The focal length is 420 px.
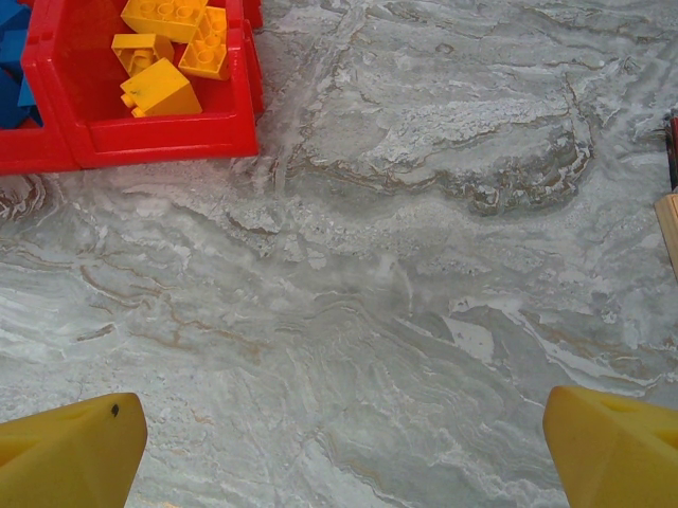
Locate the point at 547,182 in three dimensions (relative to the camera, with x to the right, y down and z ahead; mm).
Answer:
(146, -51, 290)

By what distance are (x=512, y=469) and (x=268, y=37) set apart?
1.184 feet

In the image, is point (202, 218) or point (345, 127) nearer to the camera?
point (202, 218)

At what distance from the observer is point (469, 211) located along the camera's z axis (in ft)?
0.934

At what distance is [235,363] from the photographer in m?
0.254

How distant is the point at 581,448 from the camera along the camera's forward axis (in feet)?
0.265

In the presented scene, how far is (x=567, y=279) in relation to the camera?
26.6cm

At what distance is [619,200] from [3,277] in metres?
0.425

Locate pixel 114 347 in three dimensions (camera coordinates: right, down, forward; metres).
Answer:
(-0.143, 0.059, 0.260)

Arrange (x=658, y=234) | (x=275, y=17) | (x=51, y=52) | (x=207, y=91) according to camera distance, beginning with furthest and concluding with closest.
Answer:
(x=275, y=17) > (x=207, y=91) > (x=658, y=234) > (x=51, y=52)

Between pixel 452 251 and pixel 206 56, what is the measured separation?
234 mm

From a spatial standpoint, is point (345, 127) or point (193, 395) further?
point (345, 127)

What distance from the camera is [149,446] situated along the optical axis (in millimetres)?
239

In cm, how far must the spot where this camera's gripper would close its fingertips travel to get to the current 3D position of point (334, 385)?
16.0

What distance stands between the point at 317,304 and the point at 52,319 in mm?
174

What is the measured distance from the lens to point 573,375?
24.5 centimetres

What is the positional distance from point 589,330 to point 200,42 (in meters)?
0.340

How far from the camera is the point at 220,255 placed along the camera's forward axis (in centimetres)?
27.9

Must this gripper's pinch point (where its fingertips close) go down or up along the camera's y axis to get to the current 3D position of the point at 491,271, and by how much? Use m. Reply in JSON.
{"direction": "up", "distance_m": 0.024}

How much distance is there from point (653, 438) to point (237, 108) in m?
0.254

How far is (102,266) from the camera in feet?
0.916

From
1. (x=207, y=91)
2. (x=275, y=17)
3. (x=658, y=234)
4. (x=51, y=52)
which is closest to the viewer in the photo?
(x=51, y=52)

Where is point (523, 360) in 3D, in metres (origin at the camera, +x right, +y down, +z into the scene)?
(0.111, 0.064, 0.249)

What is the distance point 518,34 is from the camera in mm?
339

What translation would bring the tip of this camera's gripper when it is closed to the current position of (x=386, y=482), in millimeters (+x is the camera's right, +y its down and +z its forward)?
(24, 91, 135)

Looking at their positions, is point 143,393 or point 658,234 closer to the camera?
point 143,393

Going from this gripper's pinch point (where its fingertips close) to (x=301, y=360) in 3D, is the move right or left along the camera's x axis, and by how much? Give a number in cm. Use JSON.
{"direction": "left", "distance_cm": 2.5}
